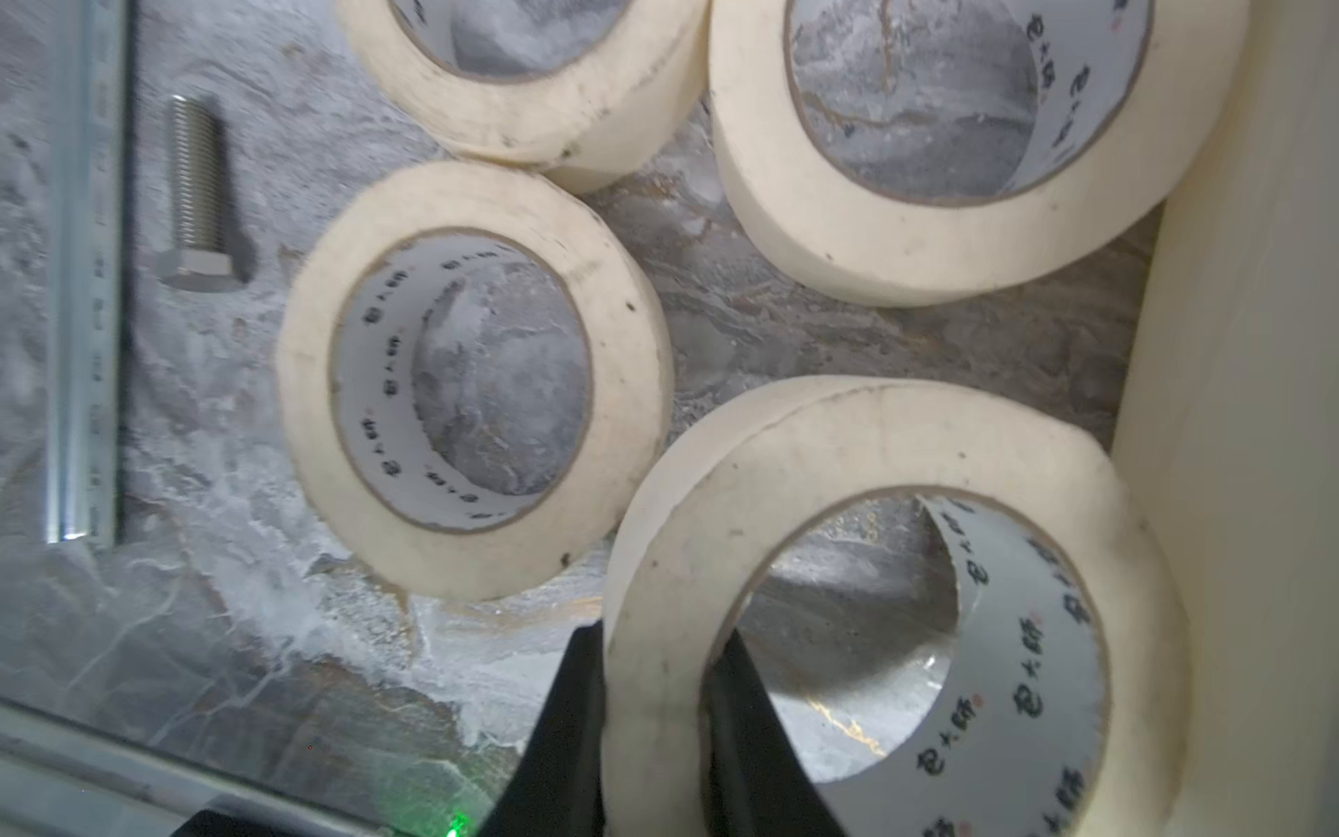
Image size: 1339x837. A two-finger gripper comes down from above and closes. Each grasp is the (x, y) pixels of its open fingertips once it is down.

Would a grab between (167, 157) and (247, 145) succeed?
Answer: Yes

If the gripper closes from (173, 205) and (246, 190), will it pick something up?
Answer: Yes

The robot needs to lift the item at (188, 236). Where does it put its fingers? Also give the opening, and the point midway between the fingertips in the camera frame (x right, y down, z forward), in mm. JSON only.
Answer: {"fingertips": [[164, 228], [257, 172]], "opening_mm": 45, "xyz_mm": [-169, -67, 176]}

